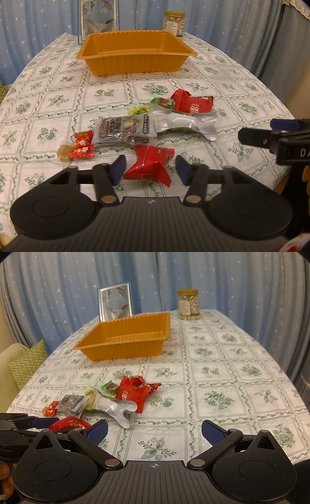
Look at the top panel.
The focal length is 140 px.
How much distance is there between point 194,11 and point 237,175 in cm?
106.2

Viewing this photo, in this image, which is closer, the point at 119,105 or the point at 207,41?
the point at 119,105

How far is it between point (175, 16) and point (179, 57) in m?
0.365

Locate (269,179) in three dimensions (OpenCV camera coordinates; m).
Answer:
(0.188, 0.091, 0.159)

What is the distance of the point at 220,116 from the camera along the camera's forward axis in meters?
0.248

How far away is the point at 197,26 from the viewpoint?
0.830m

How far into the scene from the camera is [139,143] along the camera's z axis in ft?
0.574

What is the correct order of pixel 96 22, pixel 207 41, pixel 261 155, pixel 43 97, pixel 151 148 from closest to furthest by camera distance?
pixel 151 148, pixel 261 155, pixel 43 97, pixel 96 22, pixel 207 41

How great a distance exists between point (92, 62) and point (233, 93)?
1.094 ft

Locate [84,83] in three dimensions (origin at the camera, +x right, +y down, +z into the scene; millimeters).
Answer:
(-151, -87, 292)

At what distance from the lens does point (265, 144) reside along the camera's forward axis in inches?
4.28

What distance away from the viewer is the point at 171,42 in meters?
0.398

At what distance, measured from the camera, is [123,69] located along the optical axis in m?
0.310

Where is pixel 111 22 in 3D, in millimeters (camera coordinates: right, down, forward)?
(-163, -404, 468)

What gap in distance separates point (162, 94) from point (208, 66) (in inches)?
9.30

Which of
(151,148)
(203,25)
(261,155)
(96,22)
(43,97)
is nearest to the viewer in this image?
(151,148)

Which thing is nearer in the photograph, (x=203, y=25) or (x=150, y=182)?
(x=150, y=182)

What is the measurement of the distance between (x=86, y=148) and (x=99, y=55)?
0.610ft

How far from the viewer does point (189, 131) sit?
0.220 meters

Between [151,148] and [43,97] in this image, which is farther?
[43,97]

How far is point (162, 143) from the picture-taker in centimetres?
20.0

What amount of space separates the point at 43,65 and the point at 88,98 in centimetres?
29.9

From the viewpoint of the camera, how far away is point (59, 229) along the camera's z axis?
35mm
